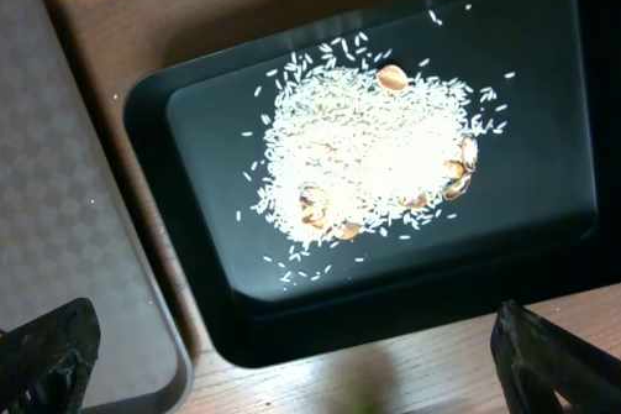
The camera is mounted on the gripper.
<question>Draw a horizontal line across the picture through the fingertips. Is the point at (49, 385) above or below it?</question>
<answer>Below.</answer>
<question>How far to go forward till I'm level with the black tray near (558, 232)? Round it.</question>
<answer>16 cm.</answer>
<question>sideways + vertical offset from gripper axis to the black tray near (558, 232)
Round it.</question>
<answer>18 cm to the right, 6 cm down.</answer>
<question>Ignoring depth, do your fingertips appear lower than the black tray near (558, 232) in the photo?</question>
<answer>Yes.</answer>
